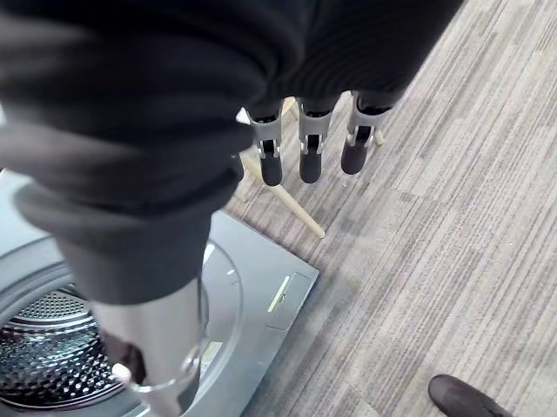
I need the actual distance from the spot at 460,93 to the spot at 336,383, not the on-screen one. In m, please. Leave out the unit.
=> 0.823
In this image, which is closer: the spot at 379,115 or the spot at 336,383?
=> spot at 379,115
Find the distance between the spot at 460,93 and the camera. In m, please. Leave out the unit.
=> 0.757
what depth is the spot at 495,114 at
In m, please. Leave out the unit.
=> 0.680
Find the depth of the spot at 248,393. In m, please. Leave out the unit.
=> 0.658
